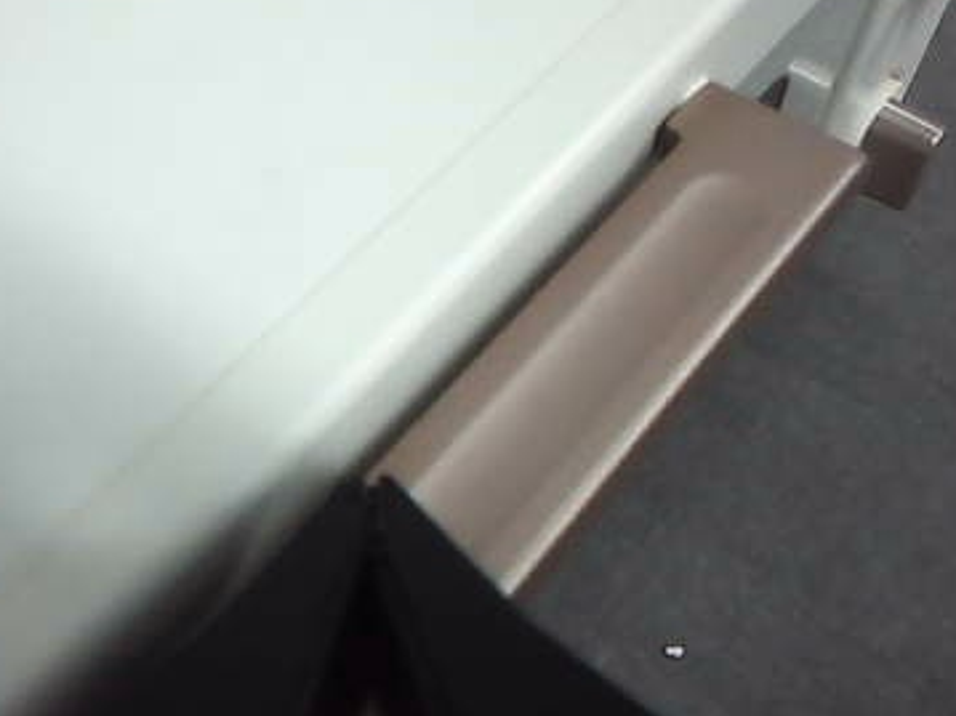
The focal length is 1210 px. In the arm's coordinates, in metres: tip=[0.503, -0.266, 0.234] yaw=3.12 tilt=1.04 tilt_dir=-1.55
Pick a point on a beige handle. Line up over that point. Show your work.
Beige handle: pixel (525, 435)
Spot straight below the gripper: (379, 588)
Error right in the picture ≈ 0.017 m
Error up in the picture ≈ 0.025 m
Picture right, in the arm's axes = (cos(yaw), sin(yaw)) = (cos(3.12), sin(3.12)) = (-1.000, 0.022)
Picture up, in the arm's axes = (-sin(yaw), cos(yaw)) = (-0.022, -1.000)
Move = error right × picture right + error up × picture up = 0.017 × (-1.000, 0.022) + 0.025 × (-0.022, -1.000) = (-0.018, -0.025) m
New position = tip + move = (0.503, -0.266) + (-0.018, -0.025) = (0.485, -0.291) m
Distance to move = √((-0.018)² + (-0.025)²) = 0.031 m
Already lined up (within 0.02 m)? 0.031 ≥ 0.02, so no
